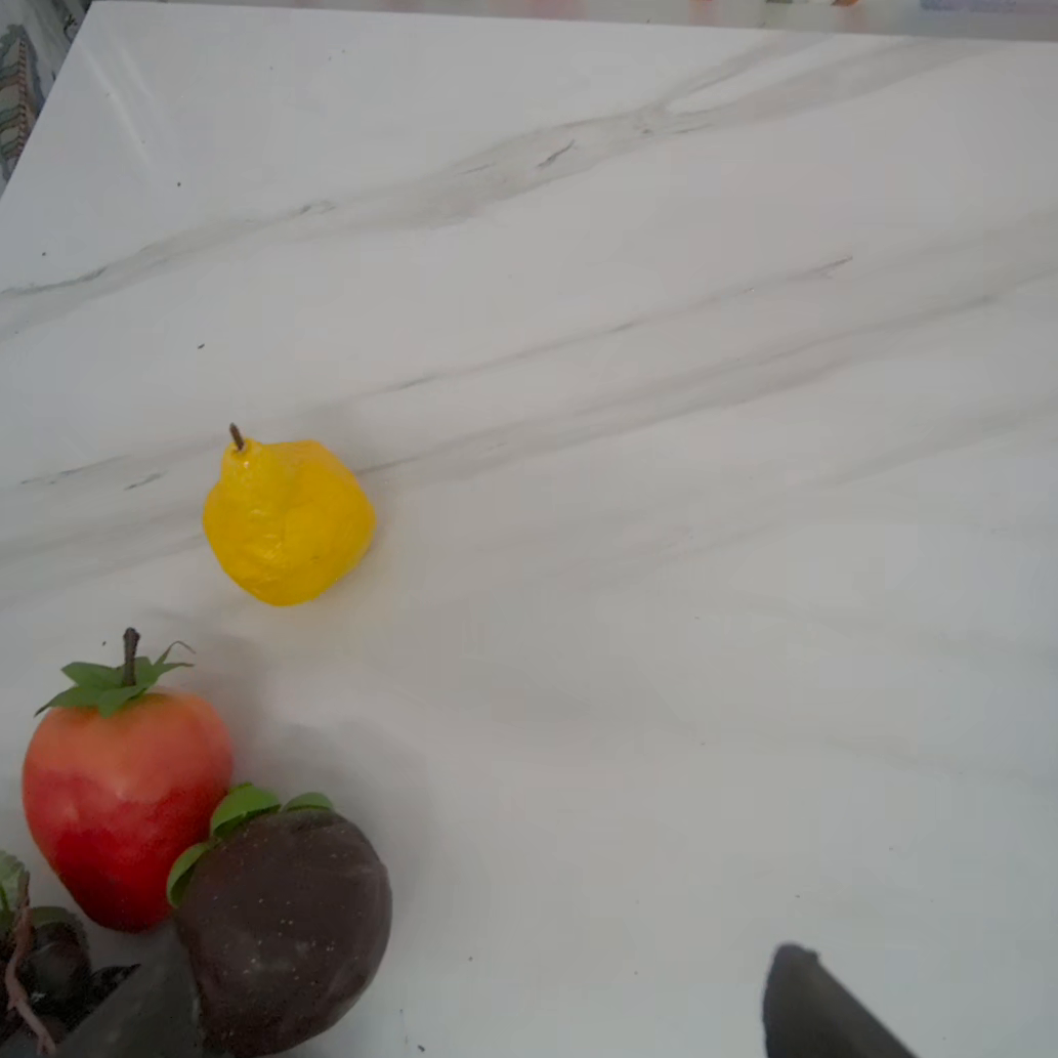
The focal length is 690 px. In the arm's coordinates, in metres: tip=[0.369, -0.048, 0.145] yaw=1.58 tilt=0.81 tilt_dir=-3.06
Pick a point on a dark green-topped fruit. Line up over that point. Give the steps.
Dark green-topped fruit: at (285, 936)
Where the gripper would land: (512, 916)
Offset right in the picture ≈ -0.057 m
Offset up in the picture ≈ -0.001 m
Picture right, in the arm's axes = (cos(yaw), sin(yaw)) = (cos(1.58), sin(1.58)) = (-0.009, 1.000)
Picture up, in the arm's axes = (-sin(yaw), cos(yaw)) = (-1.000, -0.009)
Move = offset right × picture right + offset up × picture up = -0.057 × (-0.009, 1.000) + (-0.001) × (-1.000, -0.009) = (0.002, -0.057) m
New position = tip + move = (0.369, -0.048) + (0.002, -0.057) = (0.371, -0.105) m
Distance to move = √(0.002² + (-0.057)²) = 0.057 m
Lined up to begin with (within 0.02 m)? 0.057 ≥ 0.02, so no
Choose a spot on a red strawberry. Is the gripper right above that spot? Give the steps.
Red strawberry: at (126, 809)
Where the gripper would land: (512, 916)
Offset right in the picture ≈ -0.108 m
Offset up in the picture ≈ 0.029 m
Picture right, in the arm's axes = (cos(yaw), sin(yaw)) = (cos(1.58), sin(1.58)) = (-0.009, 1.000)
Picture up, in the arm's axes = (-sin(yaw), cos(yaw)) = (-1.000, -0.009)
Move = offset right × picture right + offset up × picture up = -0.108 × (-0.009, 1.000) + 0.029 × (-1.000, -0.009) = (-0.028, -0.108) m
New position = tip + move = (0.369, -0.048) + (-0.028, -0.108) = (0.341, -0.156) m
Distance to move = √((-0.028)² + (-0.108)²) = 0.112 m
Lined up (within 0.02 m)? 0.112 ≥ 0.02, so no
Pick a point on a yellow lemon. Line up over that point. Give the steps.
Yellow lemon: at (289, 521)
Where the gripper would land: (512, 916)
Offset right in the picture ≈ -0.068 m
Offset up in the picture ≈ 0.111 m
Picture right, in the arm's axes = (cos(yaw), sin(yaw)) = (cos(1.58), sin(1.58)) = (-0.009, 1.000)
Picture up, in the arm's axes = (-sin(yaw), cos(yaw)) = (-1.000, -0.009)
Move = offset right × picture right + offset up × picture up = -0.068 × (-0.009, 1.000) + 0.111 × (-1.000, -0.009) = (-0.110, -0.069) m
New position = tip + move = (0.369, -0.048) + (-0.110, -0.069) = (0.259, -0.117) m
Distance to move = √((-0.110)² + (-0.069)²) = 0.130 m
Lined up to begin with (within 0.02 m)? 0.130 ≥ 0.02, so no
